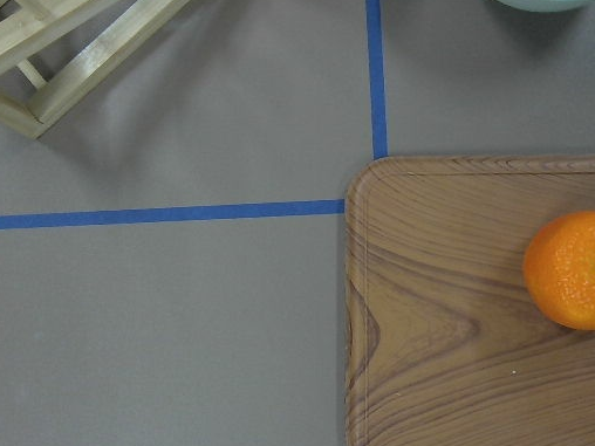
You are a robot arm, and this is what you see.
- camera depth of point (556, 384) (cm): 34.1
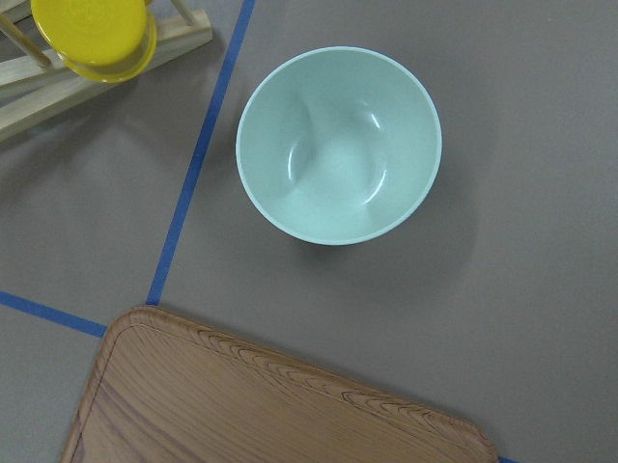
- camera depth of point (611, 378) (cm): 30.8
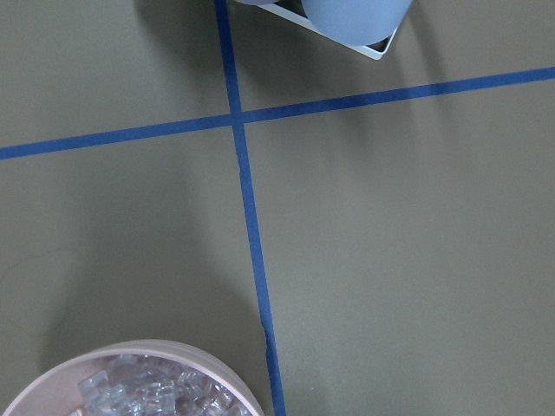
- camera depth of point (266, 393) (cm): 35.3
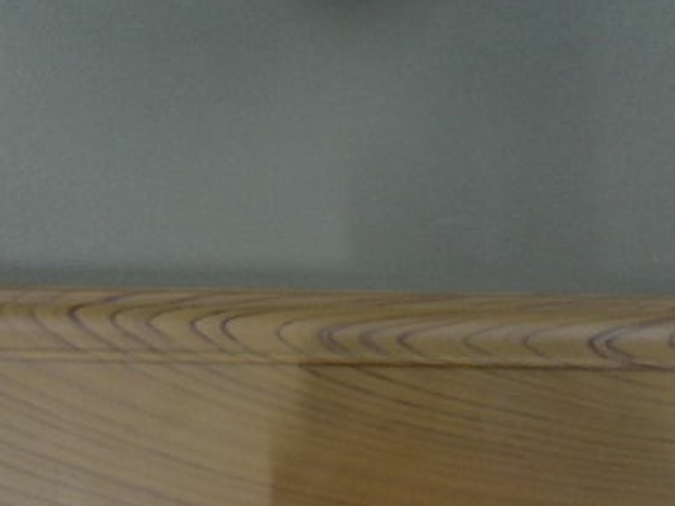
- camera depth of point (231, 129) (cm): 18.8
